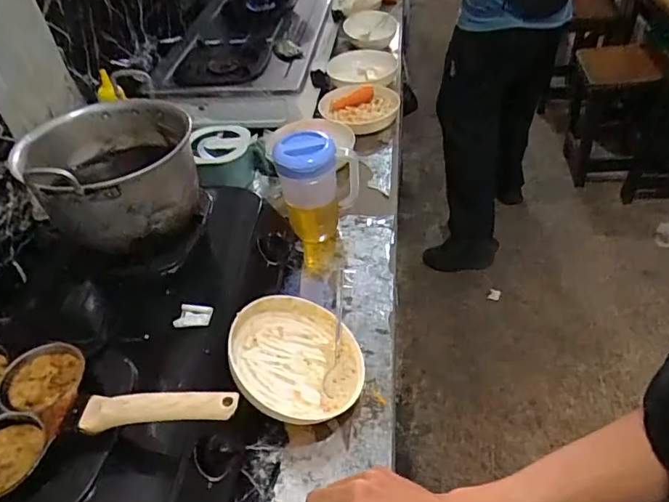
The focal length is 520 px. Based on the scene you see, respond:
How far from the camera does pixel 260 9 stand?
1378 mm

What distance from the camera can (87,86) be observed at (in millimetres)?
987

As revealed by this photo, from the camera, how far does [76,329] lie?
32.94 inches

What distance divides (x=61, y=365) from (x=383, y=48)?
1121mm

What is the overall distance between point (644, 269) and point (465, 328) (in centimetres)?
64.9

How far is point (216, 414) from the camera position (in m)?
0.502

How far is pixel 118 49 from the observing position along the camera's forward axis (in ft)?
3.606

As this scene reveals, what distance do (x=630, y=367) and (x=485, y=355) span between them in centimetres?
41.9

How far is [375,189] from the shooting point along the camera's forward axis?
3.301ft

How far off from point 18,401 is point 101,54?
72.9 centimetres

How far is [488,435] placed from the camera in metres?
1.443

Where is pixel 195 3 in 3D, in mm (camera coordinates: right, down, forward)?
(-354, -636, 1373)

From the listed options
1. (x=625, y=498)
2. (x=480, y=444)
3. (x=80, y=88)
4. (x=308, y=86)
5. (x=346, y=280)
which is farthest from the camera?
(x=480, y=444)

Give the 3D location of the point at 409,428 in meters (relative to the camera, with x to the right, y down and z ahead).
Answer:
(0.220, 0.518, 1.482)

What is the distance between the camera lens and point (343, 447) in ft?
2.140

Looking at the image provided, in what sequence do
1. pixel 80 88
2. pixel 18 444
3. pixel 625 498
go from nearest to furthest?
pixel 625 498 → pixel 18 444 → pixel 80 88

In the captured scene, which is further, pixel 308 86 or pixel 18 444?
pixel 308 86

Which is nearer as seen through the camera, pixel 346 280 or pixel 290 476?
pixel 290 476

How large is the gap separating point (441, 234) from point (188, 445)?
169.5 cm

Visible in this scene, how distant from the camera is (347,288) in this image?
84.1 centimetres

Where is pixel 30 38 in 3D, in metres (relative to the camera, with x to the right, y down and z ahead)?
(-0.487, -0.340, 0.867)

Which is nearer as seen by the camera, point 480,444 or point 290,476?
point 290,476

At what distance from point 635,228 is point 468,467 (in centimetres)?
112.6
